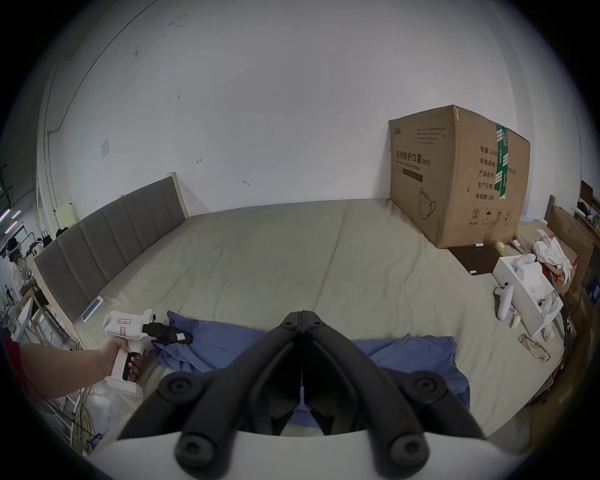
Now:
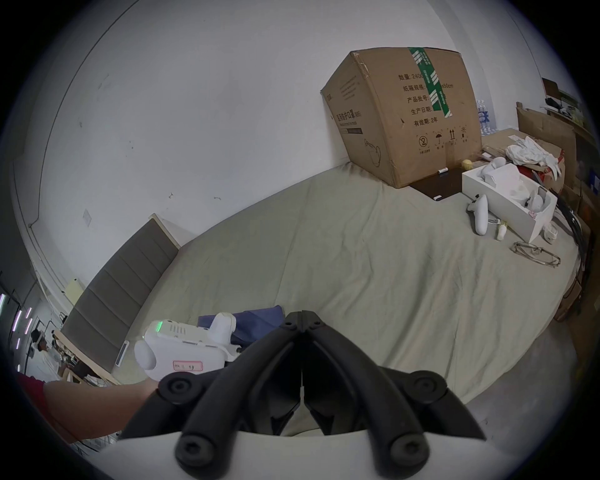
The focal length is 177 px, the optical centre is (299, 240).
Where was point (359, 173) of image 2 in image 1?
[400, 217]
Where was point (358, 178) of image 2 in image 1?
[399, 221]
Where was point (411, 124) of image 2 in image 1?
[473, 195]
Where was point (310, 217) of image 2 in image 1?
[349, 245]
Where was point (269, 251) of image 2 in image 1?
[299, 267]
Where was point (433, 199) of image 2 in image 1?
[469, 272]
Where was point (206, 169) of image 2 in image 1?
[247, 149]
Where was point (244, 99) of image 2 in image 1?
[314, 97]
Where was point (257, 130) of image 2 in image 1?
[314, 132]
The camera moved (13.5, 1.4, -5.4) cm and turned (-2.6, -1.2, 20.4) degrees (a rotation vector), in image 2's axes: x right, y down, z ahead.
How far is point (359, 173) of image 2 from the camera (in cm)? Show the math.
In image 1: (400, 217)
Lens distortion: too large to triangulate
Depth ≈ 80.3 cm
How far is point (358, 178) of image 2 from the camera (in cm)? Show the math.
In image 1: (399, 221)
Lens distortion: too large to triangulate
Depth ≈ 76.2 cm
